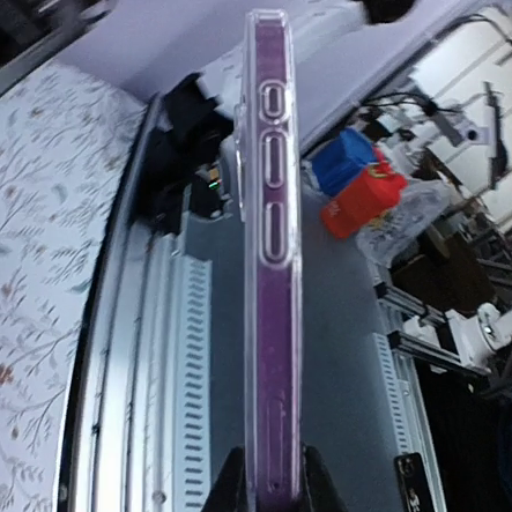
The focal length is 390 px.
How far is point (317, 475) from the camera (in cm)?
7.4
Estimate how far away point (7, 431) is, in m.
0.240
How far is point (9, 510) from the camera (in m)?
0.207
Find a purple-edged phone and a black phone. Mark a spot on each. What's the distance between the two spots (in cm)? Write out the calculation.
Purple-edged phone: at (268, 143), depth ≈ 7.8 cm
Black phone: at (409, 465), depth ≈ 52.1 cm
Gap in the image plane ≈ 39.1 cm
Depth gap = 52.1 - 7.8 = 44.3 cm
Distance = sqrt(gap in the image plane^2 + depth gap^2) = sqrt(39.1^2 + 44.3^2) = 59.1 cm
